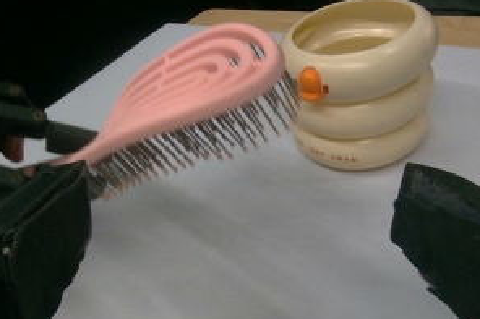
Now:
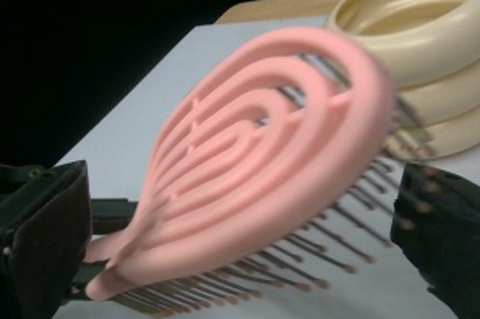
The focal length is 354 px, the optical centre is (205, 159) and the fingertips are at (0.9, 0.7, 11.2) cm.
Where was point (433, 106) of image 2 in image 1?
[363, 123]
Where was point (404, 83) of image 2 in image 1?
[341, 99]
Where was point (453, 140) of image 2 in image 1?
[375, 155]
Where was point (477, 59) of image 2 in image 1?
[400, 87]
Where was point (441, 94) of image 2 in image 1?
[370, 114]
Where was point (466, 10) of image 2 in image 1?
[394, 46]
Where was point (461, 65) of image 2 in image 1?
[387, 91]
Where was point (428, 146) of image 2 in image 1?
[356, 158]
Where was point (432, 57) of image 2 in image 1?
[364, 80]
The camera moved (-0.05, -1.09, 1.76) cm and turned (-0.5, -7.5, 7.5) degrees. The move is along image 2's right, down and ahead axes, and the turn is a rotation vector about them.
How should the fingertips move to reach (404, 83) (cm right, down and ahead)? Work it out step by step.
In image 1: (341, 99)
Lens distortion: small
Without the rotation = (341, 99) rotated by (0.5, 7.5, -7.5) degrees = (387, 71)
Parallax in x = 387 - 404 = -17 px
Pixels from centre = 387 - 205 = 182 px
Depth = (focal length * move right - pixels from centre * move ahead) / parallax = (354 * (-0.05) - 182 * 1.76) / (-17) = (-17.7 - 320.32) / (-17) = -338.02 / (-17) = 19.9 cm
Right of the camera = (x - centre x) * depth / focal length = (404 - 205) * 19.9 / 354 = 11.2 cm
Down from the camera = (y - centre y) * depth / focal length = (83 - 159) * 19.9 / 354 = -4.3 cm
Offset = (right, down, depth) - fingertips = (11.2, -4.3, 19.9) - (0.9, 0.7, 11.2) = (10.3, -5.0, 8.7) cm
Between the fingers? no
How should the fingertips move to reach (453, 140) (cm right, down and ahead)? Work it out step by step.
In image 1: (375, 155)
Lens distortion: small
Without the rotation = (375, 155) rotated by (0.5, 7.5, -7.5) degrees = (434, 124)
Parallax in x = 434 - 453 = -19 px
Pixels from centre = 434 - 205 = 229 px
Depth = (focal length * move right - pixels from centre * move ahead) / parallax = (354 * (-0.05) - 229 * 1.76) / (-19) = (-17.7 - 403.04) / (-19) = -420.74 / (-19) = 22.1 cm
Right of the camera = (x - centre x) * depth / focal length = (453 - 205) * 22.1 / 354 = 15.5 cm
Down from the camera = (y - centre y) * depth / focal length = (140 - 159) * 22.1 / 354 = -1.2 cm
Offset = (right, down, depth) - fingertips = (15.5, -1.2, 22.1) - (0.9, 0.7, 11.2) = (14.6, -1.9, 10.9) cm
Between the fingers? no
